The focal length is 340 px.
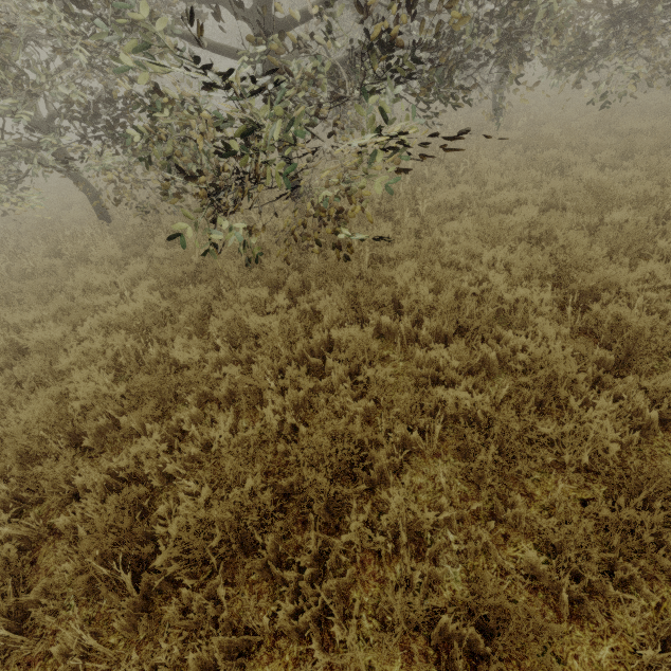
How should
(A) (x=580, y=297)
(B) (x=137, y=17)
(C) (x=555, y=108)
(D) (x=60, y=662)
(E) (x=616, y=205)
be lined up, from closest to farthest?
(D) (x=60, y=662) < (B) (x=137, y=17) < (A) (x=580, y=297) < (E) (x=616, y=205) < (C) (x=555, y=108)

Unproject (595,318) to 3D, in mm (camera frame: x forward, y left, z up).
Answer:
(4318, -3320, 223)

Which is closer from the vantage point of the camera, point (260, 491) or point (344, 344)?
point (260, 491)

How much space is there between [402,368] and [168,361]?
3.40 meters

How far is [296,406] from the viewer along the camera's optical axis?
3964 mm

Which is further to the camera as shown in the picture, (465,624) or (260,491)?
(260,491)

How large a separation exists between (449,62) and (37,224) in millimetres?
12901

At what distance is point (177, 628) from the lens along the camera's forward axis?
2.64 metres

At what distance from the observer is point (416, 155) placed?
10.8m

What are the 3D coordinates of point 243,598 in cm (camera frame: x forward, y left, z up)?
(272, 74, -211)

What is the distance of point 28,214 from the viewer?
1296 centimetres

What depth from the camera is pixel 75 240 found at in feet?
28.5

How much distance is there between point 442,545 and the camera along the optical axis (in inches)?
110

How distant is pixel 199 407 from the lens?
443cm

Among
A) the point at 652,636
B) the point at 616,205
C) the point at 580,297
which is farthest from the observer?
the point at 616,205

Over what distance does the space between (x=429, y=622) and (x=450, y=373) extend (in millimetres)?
2319

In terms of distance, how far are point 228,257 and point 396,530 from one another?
607 centimetres

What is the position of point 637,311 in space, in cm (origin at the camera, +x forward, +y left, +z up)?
(416, -372, 29)

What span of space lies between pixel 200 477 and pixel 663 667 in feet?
11.9

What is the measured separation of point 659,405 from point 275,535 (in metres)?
3.93

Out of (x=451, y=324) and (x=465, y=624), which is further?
(x=451, y=324)

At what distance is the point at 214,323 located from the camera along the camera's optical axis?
4982 millimetres

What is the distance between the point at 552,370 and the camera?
3.66m
